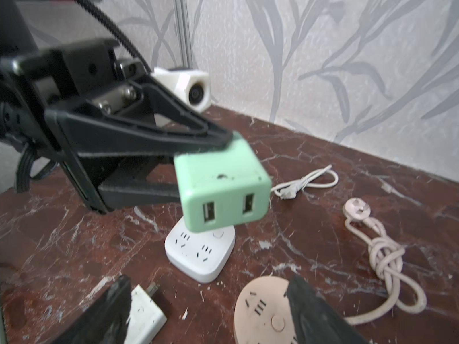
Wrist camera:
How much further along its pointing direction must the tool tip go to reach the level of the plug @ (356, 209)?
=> Close to 20.7 centimetres.
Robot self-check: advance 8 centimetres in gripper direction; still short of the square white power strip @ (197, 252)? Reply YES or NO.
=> YES
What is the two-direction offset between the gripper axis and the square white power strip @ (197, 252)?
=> The gripper should go 1.1 centimetres left and 14.6 centimetres down.
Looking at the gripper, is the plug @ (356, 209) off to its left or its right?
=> Right, as far as I can tell.
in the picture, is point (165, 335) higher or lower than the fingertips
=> In the picture, point (165, 335) appears lower than the fingertips.
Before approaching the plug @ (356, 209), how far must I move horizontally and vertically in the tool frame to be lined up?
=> To line the gripper up with the plug @ (356, 209) in its own frame, it should move 26.1 centimetres right and 11.5 centimetres down.
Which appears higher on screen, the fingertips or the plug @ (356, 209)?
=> In the shot, the plug @ (356, 209) appears higher than the fingertips.
